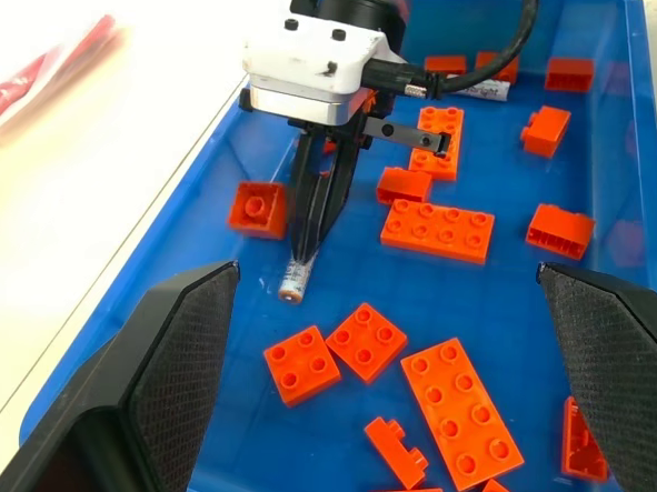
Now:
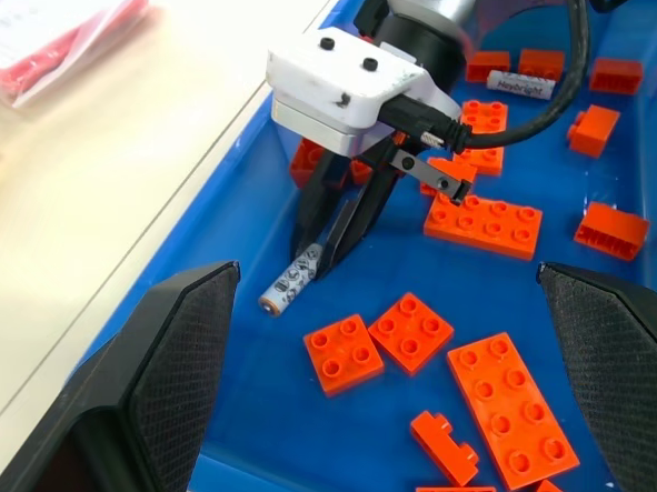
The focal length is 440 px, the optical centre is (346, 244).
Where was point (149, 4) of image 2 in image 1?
[116, 26]
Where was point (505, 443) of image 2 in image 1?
[453, 446]
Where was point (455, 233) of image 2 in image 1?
[410, 242]
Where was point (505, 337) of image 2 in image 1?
[455, 342]
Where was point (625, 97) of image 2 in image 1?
[578, 94]
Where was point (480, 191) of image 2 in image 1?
[435, 198]
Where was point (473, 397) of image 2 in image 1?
[423, 402]
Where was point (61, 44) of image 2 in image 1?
[30, 71]
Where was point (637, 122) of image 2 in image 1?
[589, 120]
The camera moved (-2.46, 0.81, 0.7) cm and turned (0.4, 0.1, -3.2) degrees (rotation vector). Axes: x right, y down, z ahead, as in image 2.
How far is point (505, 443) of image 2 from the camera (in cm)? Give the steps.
Same point in image 1: (453, 446)
Lens distortion: small
Without the rotation = (453, 446) rotated by (-0.4, -0.1, 3.2) degrees = (441, 455)
Disparity in x = 441 - 505 = -64 px
Pixels from centre = 441 - 346 = 95 px
Depth = (focal length * move right - pixels from centre * move ahead) / disparity = (440 * (-2.46) - 95 * 0.7) / (-64) = (-1082.4 - 66.5) / (-64) = -1148.9 / (-64) = 18.0 cm
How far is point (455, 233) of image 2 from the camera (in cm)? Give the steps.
Same point in image 1: (410, 242)
Lens distortion: small
Without the rotation = (410, 242) rotated by (-0.4, -0.1, 3.2) degrees = (409, 249)
Disparity in x = 409 - 455 = -46 px
Pixels from centre = 409 - 346 = 63 px
Depth = (focal length * move right - pixels from centre * move ahead) / disparity = (440 * (-2.46) - 63 * 0.7) / (-46) = (-1082.4 - 44.1) / (-46) = -1126.5 / (-46) = 24.5 cm
